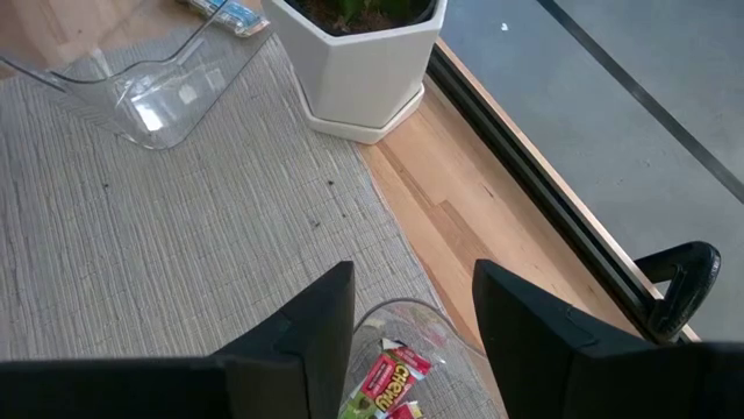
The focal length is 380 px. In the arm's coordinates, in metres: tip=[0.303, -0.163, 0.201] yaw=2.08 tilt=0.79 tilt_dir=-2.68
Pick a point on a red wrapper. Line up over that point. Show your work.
Red wrapper: at (390, 378)
Where the gripper would land: (380, 343)
Offset right in the image: about 0.006 m
Offset up in the image: about -0.025 m
Image right, in the arm's axes = (cos(yaw), sin(yaw)) = (cos(2.08), sin(2.08)) = (-0.487, 0.873)
Image up, in the arm's axes = (-sin(yaw), cos(yaw)) = (-0.873, -0.487)
Move = offset right * image right + offset up * image up = 0.006 * (-0.487, 0.873) + (-0.025) * (-0.873, -0.487) = (0.019, 0.017) m
Target = tip + move = (0.303, -0.163) + (0.019, 0.017) = (0.322, -0.146) m
Distance to move = sqrt(0.019^2 + 0.017^2) = 0.025 m
Lined up already (within 0.02 m)? 0.025 >= 0.02, so no
